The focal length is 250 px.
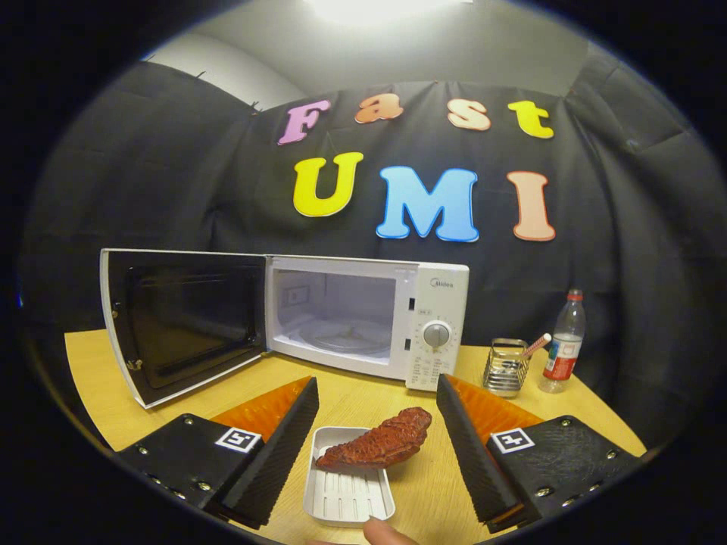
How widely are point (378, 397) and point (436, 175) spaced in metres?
0.80

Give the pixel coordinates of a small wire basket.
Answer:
(504, 369)

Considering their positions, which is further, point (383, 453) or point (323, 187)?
point (323, 187)

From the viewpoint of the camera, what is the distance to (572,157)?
1.983 feet

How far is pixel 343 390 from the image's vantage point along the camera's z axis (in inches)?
14.03

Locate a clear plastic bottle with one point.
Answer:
(564, 345)

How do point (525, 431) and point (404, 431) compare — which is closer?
point (525, 431)

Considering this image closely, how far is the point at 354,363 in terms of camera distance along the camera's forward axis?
0.39 m

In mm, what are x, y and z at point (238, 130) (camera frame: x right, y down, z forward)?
(-753, -955, 1085)

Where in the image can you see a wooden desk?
[118, 378]

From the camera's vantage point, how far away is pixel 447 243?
2.512ft

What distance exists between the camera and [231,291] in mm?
413

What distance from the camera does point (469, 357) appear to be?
51.9cm

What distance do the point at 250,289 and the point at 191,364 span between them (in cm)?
20.5

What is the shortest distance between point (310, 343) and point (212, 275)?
0.786 ft

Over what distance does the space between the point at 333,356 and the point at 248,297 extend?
0.694ft

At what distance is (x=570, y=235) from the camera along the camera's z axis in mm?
615

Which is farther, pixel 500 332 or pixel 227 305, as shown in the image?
pixel 500 332

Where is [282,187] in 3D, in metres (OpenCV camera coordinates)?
(-0.360, -0.430, 0.997)

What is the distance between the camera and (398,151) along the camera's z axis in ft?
2.78
